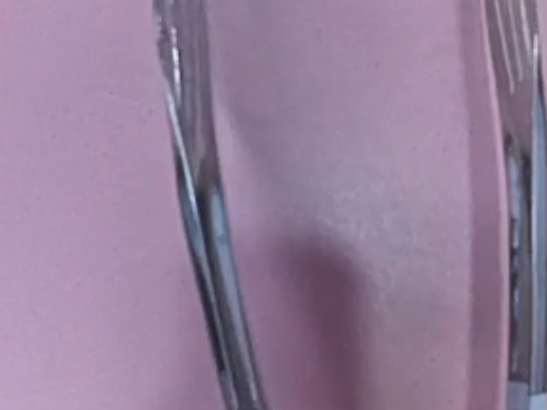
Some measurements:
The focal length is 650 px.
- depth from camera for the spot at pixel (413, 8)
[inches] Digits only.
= 5.6
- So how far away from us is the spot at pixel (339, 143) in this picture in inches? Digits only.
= 5.6
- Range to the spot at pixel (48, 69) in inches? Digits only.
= 5.8
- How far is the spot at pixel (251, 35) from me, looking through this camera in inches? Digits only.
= 5.7
